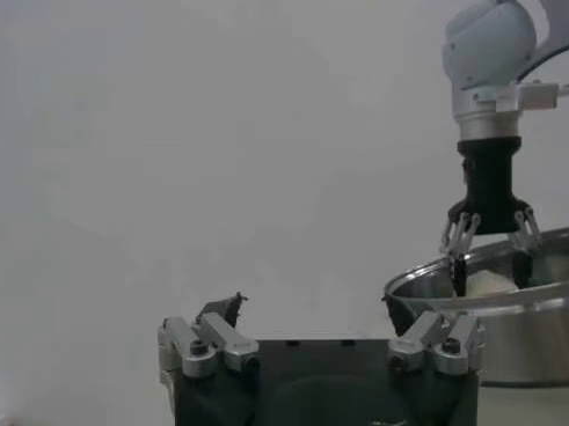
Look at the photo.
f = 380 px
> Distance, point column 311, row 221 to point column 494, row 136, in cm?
35.8 centimeters
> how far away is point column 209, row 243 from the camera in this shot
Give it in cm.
67.4 centimeters
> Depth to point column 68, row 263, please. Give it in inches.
25.8 inches
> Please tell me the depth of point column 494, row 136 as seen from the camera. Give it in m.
0.385 meters
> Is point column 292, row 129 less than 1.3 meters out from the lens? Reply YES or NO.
YES
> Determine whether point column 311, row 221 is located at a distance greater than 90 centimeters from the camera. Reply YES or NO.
NO
